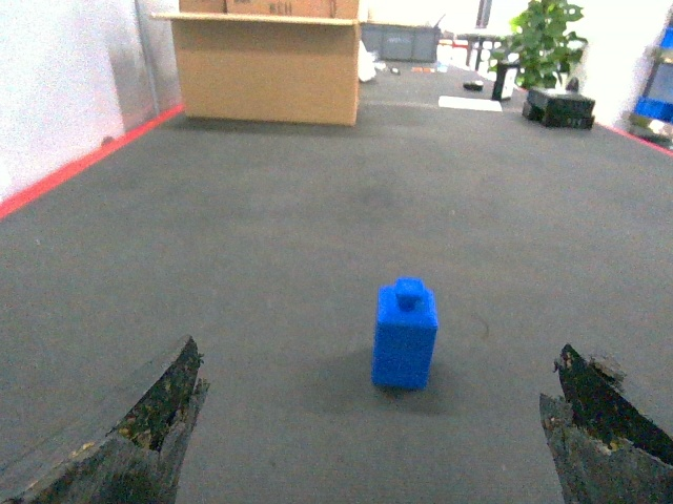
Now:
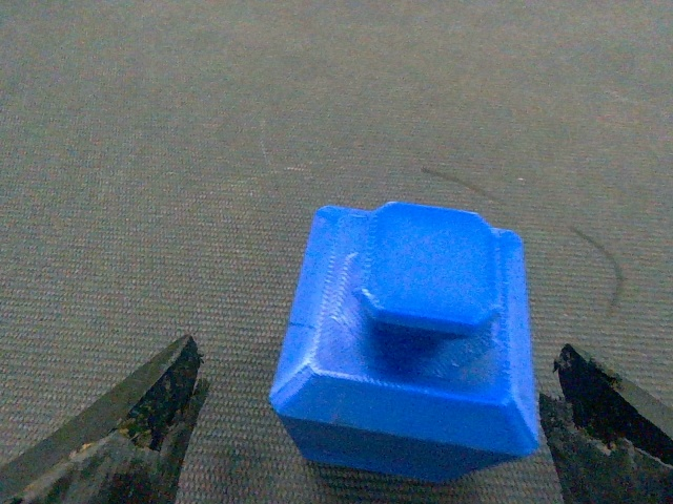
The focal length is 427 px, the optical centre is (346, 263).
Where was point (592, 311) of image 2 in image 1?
[476, 337]
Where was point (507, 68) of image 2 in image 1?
[437, 255]
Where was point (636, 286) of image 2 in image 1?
[493, 329]
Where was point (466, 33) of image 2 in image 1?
[417, 240]
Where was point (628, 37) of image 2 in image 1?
[492, 239]
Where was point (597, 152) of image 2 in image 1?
[478, 286]
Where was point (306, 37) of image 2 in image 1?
[343, 245]
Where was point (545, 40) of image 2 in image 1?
[454, 242]
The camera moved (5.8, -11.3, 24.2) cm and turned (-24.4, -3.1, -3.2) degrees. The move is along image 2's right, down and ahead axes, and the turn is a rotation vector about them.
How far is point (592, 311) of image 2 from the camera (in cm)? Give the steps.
In image 1: (476, 337)
Lens distortion: small
With the camera's turn undone = (476, 337) rotated by (24.4, 3.1, 3.2) degrees = (505, 160)
Disparity in y = 160 − 311 = -151 px
Pixels from centre = 160 − 263 = -103 px
Depth = (focal length × move down − pixels from centre × move ahead) ÷ disparity = (427 × (-11.3) − (-103) × 24.2) ÷ (-151) = (-4825.1 − (-2492.6)) ÷ (-151) = -2332.5 ÷ (-151) = 15.4 cm
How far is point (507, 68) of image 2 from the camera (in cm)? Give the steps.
In image 1: (437, 255)
Lens distortion: small
With the camera's turn undone = (437, 255) rotated by (24.4, 3.1, 3.2) degrees = (479, 65)
Disparity in x = 479 − 507 = -28 px
Pixels from centre = 479 − 346 = 133 px
Depth = (focal length × move right − pixels from centre × move ahead) ÷ disparity = (427 × 5.8 − 133 × 24.2) ÷ (-28) = (2476.6 − 3218.6) ÷ (-28) = -742 ÷ (-28) = 26.5 cm
